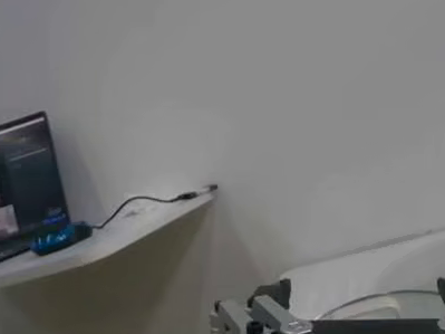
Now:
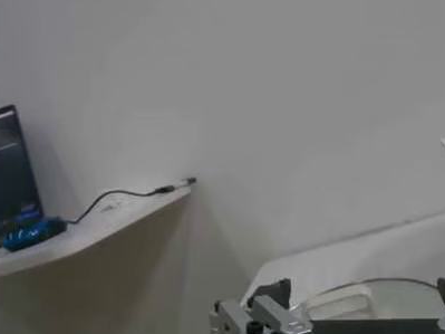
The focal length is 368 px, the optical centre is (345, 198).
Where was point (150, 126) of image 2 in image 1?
[174, 133]
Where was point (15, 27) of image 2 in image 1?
[49, 37]
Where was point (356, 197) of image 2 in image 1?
[378, 206]
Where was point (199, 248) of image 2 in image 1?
[219, 255]
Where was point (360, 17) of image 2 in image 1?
[385, 25]
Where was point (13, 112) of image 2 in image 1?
[44, 118]
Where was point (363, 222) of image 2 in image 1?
[384, 232]
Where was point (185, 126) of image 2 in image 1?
[209, 133]
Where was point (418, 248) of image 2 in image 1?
[443, 260]
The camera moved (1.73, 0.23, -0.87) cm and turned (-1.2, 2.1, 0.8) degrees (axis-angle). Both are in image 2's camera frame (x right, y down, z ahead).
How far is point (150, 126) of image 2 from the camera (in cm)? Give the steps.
In image 1: (174, 133)
Lens distortion: small
With the camera's turn undone = (174, 133) rotated by (1.2, -2.1, -0.8) degrees = (156, 126)
Disparity in x = 156 - 150 = 6 px, too small to triangulate
Estimated depth ≈ 75.2 cm
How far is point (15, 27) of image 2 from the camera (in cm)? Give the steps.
In image 1: (49, 37)
Lens distortion: too large to triangulate
Estimated depth ≈ 71.5 cm
